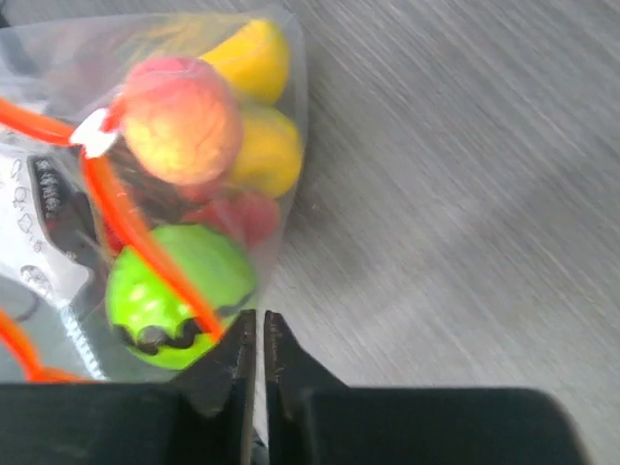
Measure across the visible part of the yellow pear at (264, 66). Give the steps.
Actual span ≈ 4.9 cm
Endpoints: (232, 36), (285, 85)
Span in pixels = √((285 - 232)² + (85 - 36)²) = 72 px
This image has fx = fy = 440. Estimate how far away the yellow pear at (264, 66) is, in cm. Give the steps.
Depth = focal length · actual span / span in pixels = 440 · 4.9 / 72 = 29.9 cm
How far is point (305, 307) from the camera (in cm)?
37.0
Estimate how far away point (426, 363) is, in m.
0.325
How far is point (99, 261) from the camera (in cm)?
23.6
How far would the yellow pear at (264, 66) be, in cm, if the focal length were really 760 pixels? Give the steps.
Depth = focal length · actual span / span in pixels = 760 · 4.9 / 72 = 51.7 cm
